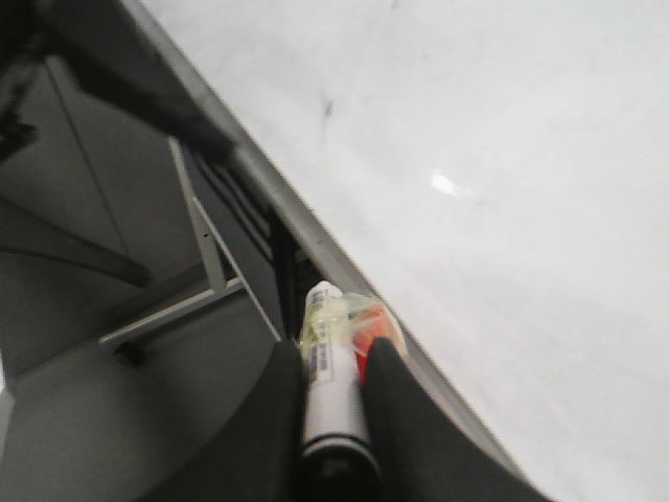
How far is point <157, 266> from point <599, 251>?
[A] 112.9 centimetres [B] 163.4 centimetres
A
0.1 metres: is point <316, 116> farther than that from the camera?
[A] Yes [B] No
A
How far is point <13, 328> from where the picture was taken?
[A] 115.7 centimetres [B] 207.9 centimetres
A
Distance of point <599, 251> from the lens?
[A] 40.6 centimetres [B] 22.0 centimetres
B
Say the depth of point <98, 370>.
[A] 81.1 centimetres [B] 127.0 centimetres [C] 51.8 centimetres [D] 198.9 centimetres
B
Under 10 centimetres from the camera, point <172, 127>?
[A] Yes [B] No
B
